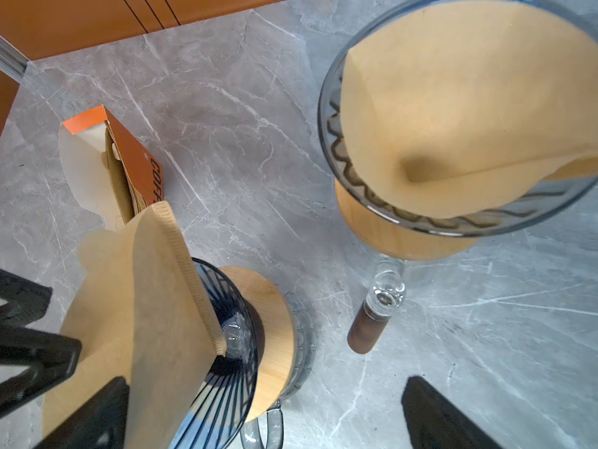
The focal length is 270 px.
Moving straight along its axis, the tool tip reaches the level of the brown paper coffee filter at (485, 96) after 8.7 centimeters.
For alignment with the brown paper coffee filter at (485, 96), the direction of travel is right.
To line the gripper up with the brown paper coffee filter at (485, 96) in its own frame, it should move 10.9 centimeters right and 8.4 centimeters up.
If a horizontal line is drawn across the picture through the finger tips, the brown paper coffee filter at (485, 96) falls above it.
